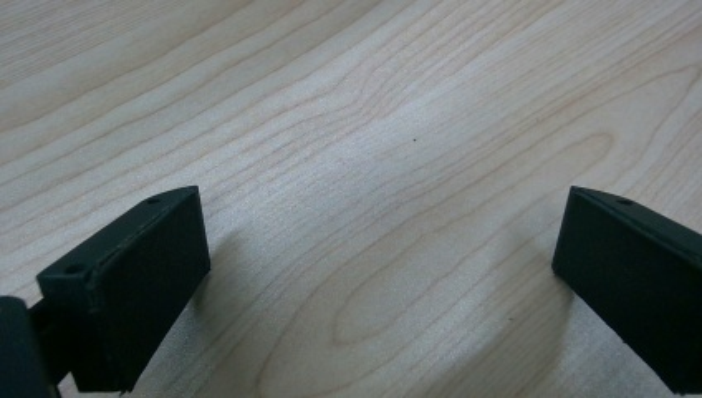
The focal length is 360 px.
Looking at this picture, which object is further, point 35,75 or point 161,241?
point 35,75

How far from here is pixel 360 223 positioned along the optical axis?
95mm

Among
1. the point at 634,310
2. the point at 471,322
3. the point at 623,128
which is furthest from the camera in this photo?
the point at 623,128

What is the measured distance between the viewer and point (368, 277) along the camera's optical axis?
0.09m

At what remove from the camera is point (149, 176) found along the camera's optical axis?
0.326 ft

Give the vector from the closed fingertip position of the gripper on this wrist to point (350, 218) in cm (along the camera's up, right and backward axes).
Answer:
(-0.3, -1.0, 1.6)

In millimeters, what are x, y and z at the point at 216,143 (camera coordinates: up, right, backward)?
(16, -39, -104)

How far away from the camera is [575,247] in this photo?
0.250 ft

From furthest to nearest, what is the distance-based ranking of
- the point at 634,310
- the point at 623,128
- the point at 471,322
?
the point at 623,128
the point at 471,322
the point at 634,310

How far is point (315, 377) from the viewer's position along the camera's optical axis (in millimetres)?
81

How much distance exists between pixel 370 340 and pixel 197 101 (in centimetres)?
8.5

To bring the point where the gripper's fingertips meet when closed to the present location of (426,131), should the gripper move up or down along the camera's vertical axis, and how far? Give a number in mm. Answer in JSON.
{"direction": "up", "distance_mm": 22}

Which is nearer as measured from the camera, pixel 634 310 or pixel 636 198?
pixel 634 310

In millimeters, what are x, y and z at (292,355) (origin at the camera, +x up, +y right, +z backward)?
(-36, -14, -83)

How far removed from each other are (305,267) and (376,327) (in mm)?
23

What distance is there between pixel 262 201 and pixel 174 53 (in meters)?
0.06

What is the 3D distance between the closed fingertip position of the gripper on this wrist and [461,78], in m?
0.05

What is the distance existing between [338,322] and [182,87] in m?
0.09

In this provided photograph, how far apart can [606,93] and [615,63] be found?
14 mm

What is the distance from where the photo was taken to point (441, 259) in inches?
3.60

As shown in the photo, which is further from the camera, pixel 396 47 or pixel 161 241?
pixel 396 47

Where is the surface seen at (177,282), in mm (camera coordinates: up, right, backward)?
(-16, -34, -69)

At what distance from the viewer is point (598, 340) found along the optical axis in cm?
8.4

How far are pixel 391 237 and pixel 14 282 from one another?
0.10 metres

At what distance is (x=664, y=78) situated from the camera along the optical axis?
4.54 inches

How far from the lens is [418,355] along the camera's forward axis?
83 millimetres

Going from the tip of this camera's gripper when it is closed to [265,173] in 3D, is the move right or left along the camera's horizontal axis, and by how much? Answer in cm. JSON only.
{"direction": "left", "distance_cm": 3.4}
